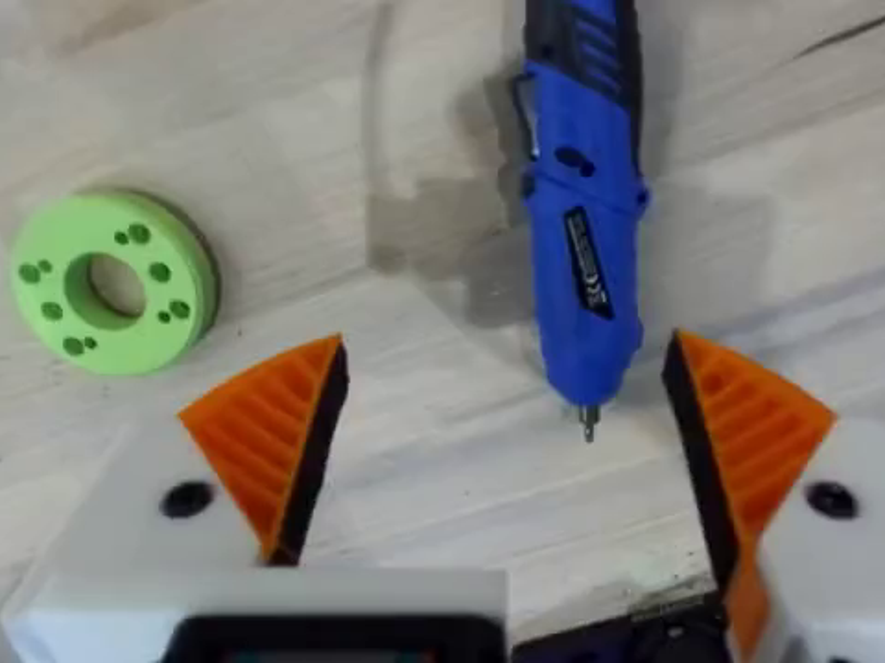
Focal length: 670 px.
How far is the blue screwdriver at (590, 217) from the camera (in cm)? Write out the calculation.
Physical size ≈ 4.7 cm
Edges: (530, 221), (641, 215)
Size in pixels = √((641 − 530)² + (221 − 215)²) = 111 px
Depth = focal length × physical size / size in pixels = 670 × 4.7 / 111 = 28.4 cm
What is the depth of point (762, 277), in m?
0.333
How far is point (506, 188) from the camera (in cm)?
31.8
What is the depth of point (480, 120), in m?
0.307
